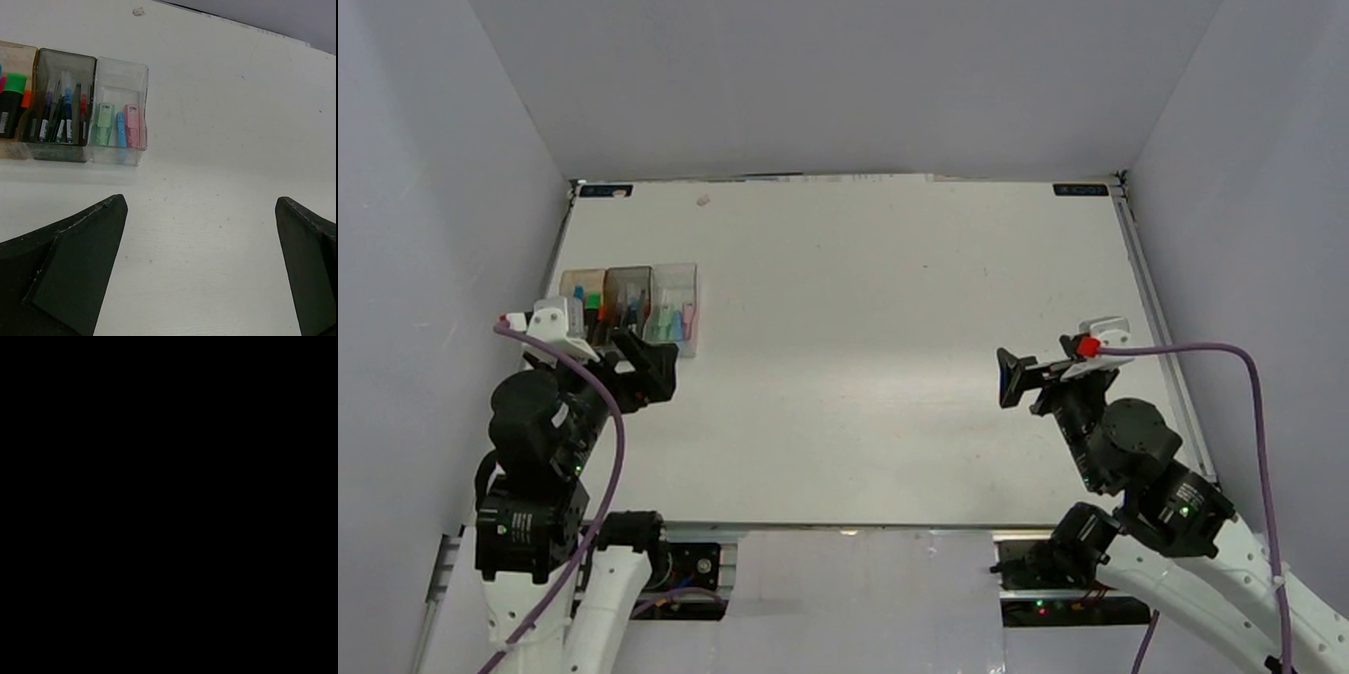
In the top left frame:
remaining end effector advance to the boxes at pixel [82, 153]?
0.184 metres
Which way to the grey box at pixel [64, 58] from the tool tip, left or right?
left
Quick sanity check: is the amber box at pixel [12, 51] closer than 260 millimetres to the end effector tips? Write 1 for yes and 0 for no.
0
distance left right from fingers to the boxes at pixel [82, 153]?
0.178 metres to the left
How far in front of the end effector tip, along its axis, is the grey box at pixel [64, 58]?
0.320 metres
